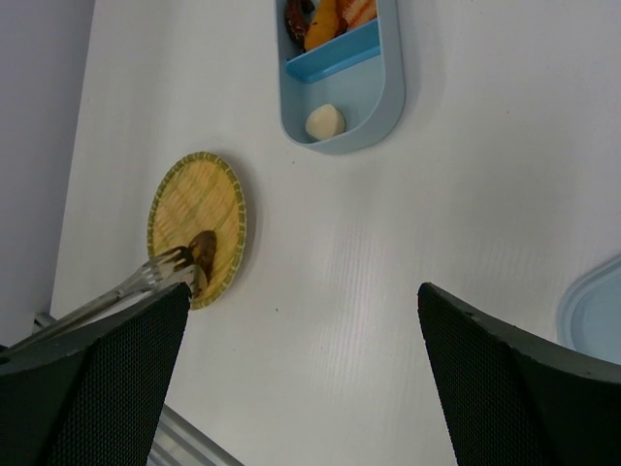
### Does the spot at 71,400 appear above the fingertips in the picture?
no

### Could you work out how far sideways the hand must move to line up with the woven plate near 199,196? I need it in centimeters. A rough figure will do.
left 13 cm

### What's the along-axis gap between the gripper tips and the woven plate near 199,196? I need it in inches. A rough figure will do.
10 in

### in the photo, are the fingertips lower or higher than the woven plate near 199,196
lower

